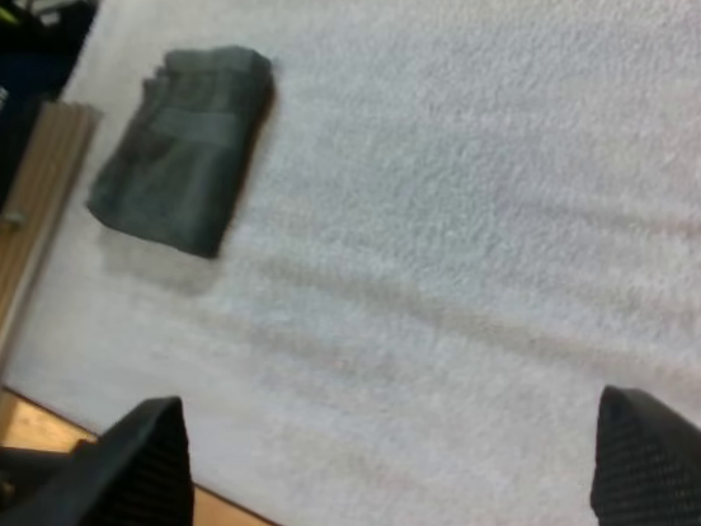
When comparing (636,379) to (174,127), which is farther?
(174,127)

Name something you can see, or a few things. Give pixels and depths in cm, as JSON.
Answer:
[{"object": "ribbed metal rail", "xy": [4, 276], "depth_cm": 69.8}, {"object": "folded towel", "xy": [182, 146], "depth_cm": 57.0}]

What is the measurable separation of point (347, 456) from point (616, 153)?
22.0 centimetres

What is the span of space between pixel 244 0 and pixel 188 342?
272 mm

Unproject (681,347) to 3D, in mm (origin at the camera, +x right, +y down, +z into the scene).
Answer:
(148, 38, 349)

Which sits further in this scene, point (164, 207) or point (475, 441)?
point (164, 207)

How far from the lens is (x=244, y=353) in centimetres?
51.3

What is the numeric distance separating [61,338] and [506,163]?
40.9 centimetres

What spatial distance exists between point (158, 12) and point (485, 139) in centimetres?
37.8

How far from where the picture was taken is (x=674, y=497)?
0.09m

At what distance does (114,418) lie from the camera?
0.57 metres

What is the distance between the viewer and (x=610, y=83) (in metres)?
0.40

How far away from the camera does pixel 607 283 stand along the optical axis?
0.38m

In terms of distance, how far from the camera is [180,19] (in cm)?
66.2

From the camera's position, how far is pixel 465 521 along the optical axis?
0.39 metres

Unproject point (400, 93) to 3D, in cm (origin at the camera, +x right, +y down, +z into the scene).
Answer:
(3.2, -10.7, 48.8)

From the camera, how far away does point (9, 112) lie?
3.690 ft
